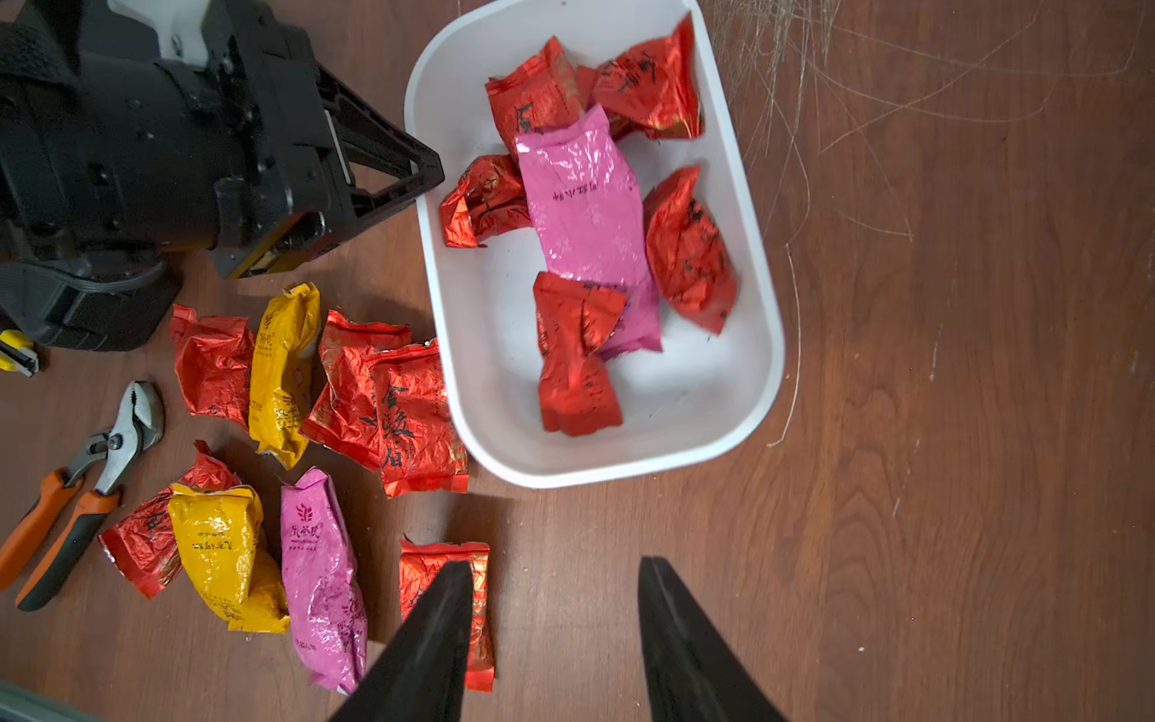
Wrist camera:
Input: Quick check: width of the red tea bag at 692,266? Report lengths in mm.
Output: Looks like 40 mm.
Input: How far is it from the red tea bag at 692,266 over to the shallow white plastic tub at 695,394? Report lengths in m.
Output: About 0.073 m apart.
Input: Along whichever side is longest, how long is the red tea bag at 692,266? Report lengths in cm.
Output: Approximately 8.7 cm.
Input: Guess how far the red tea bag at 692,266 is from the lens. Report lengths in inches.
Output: Estimated at 8.6 in.
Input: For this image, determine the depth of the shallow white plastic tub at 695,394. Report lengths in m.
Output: 0.245 m.
